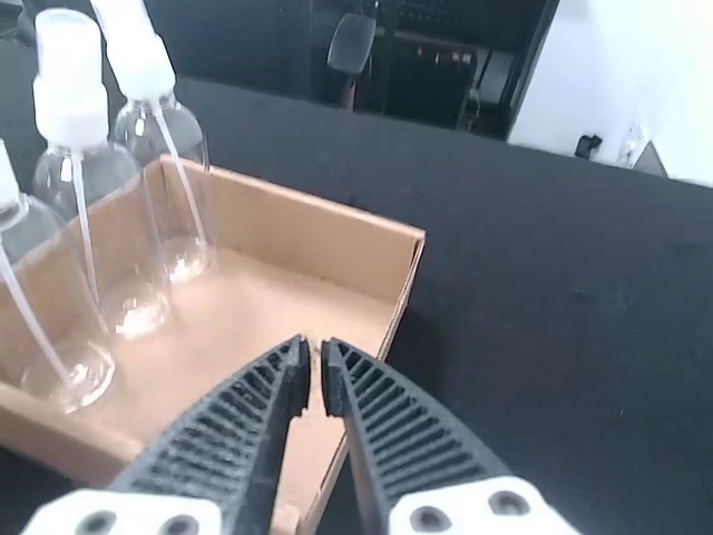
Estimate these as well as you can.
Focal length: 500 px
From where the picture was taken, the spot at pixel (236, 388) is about 0.110 m away.
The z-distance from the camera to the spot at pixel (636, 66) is 1.343 m.
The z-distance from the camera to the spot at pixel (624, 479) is 0.218 m.
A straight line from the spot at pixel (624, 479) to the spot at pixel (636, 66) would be 1.432 m long.
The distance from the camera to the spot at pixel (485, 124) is 1.864 m.
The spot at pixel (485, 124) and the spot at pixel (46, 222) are 1.859 m apart.
